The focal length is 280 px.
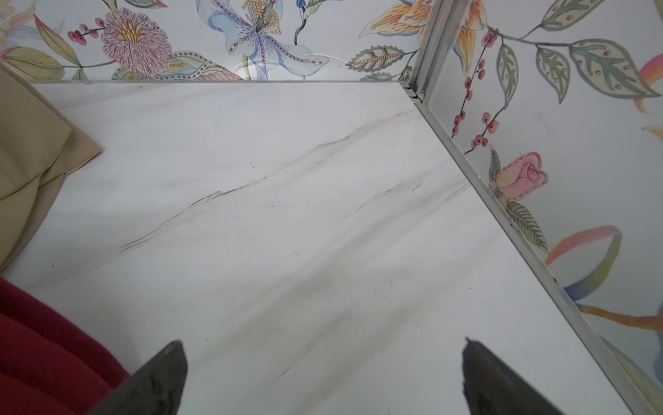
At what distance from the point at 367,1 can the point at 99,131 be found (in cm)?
41.1

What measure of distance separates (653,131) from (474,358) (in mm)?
302

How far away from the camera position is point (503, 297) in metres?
0.25

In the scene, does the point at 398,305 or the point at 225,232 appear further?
the point at 225,232

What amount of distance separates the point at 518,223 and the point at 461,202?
128mm

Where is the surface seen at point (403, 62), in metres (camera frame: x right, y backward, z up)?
(0.133, -0.517, 0.250)

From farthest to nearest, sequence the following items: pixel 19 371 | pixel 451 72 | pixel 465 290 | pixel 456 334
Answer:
1. pixel 451 72
2. pixel 465 290
3. pixel 456 334
4. pixel 19 371

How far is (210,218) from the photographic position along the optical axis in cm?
25.9

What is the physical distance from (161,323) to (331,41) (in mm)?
447

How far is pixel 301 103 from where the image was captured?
406 millimetres

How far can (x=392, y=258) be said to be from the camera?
0.846ft

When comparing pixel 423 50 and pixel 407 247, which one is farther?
pixel 423 50

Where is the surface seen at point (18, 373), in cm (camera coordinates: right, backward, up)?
(-13.6, -12.0, -6.7)

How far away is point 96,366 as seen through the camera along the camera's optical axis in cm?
15.4

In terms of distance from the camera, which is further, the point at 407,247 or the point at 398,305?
the point at 407,247

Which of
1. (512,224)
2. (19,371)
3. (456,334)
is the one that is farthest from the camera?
(512,224)

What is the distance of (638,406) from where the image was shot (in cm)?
21.2

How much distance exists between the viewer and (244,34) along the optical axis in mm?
430

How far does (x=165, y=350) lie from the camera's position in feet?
0.28

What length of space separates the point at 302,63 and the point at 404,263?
377 mm

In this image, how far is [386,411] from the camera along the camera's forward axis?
0.611 ft

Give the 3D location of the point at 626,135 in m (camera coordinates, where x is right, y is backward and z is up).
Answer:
(0.275, -0.269, 0.063)

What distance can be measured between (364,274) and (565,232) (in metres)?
0.25
